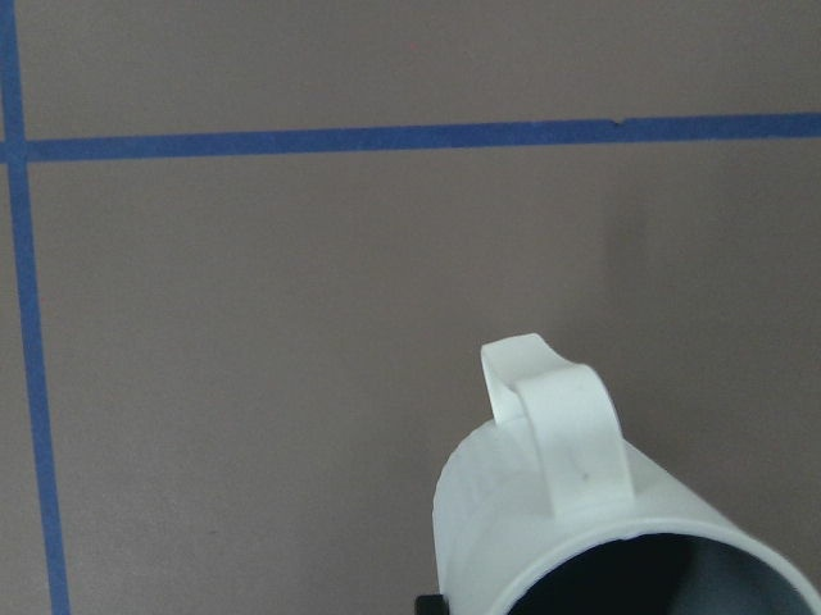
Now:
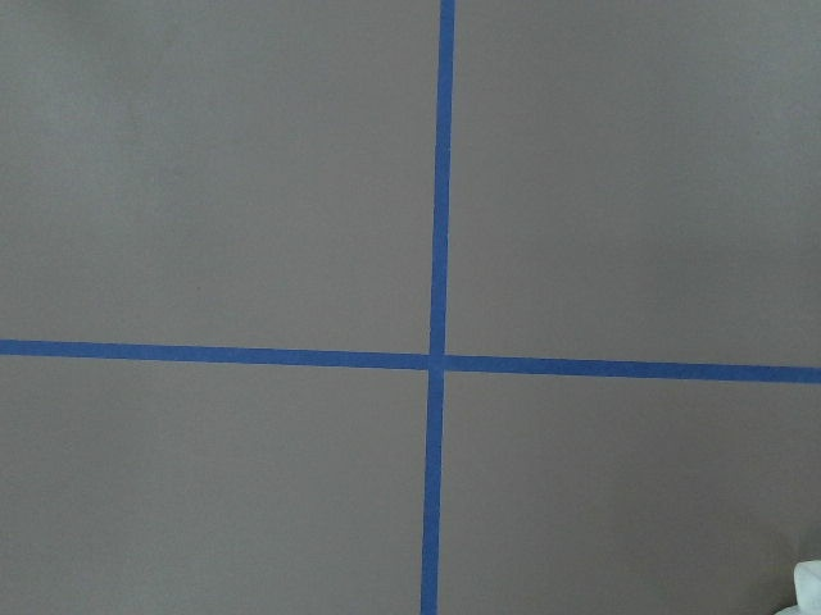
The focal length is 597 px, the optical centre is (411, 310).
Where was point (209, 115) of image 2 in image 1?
out of view
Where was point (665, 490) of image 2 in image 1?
[324, 305]
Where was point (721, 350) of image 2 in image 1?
[399, 103]
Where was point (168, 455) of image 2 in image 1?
out of view
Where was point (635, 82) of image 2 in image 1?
out of view
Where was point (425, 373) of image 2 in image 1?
[5, 166]
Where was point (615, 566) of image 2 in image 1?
[264, 404]
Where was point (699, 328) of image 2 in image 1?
[368, 72]
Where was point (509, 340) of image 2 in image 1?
[108, 111]
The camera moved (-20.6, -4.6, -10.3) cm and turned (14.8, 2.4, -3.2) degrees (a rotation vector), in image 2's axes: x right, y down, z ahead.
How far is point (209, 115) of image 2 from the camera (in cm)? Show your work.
Match in image 1: out of view, so can't triangulate
Depth by eye ≈ 40.9 cm
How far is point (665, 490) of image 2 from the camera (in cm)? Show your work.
Match in image 1: (324, 305)
Lens distortion: small
Corrected for the turn = (324, 305) rotated by (-14.8, -2.4, 3.2) degrees = (291, 457)
Parallax in x = 291 - 665 = -374 px
Pixels from centre = 291 - 411 = -120 px
Depth = (focal length * move right - pixels from centre * move ahead) / parallax = (597 * (-20.6) - (-120) * (-10.3)) / (-374) = (-12298.2 - 1236) / (-374) = -13534.2 / (-374) = 36.2 cm
